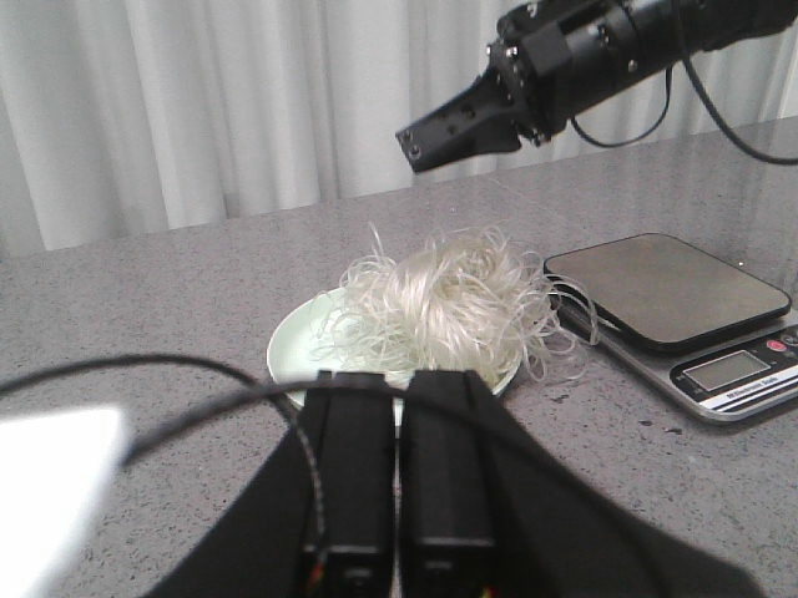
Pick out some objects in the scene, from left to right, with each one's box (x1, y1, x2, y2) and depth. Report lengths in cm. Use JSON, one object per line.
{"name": "white noodle pile", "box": [325, 227, 577, 387], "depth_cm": 40.2}
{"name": "digital kitchen scale", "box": [546, 234, 798, 424], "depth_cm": 42.1}

